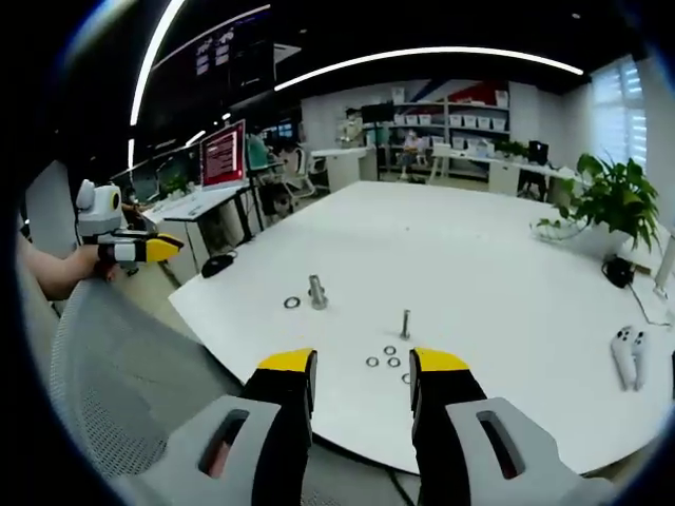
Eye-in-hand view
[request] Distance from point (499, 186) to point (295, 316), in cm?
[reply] 293.9 cm
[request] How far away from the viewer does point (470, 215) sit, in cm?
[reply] 73.9 cm
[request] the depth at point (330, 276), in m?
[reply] 0.499 m
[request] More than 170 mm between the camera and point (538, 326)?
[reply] Yes
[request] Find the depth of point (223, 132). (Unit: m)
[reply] 0.681 m
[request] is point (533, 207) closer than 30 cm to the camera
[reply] No
